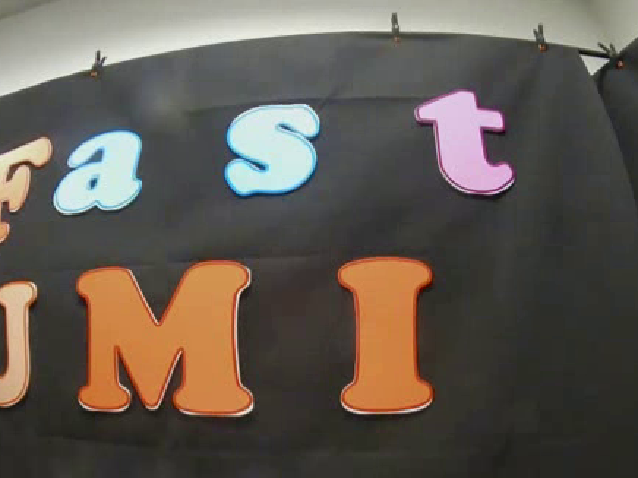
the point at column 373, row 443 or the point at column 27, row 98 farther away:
The point at column 27, row 98
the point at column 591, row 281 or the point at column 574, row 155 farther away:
The point at column 574, row 155
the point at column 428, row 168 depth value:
920 millimeters
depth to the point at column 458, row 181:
905 millimeters
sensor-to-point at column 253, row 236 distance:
883 millimeters
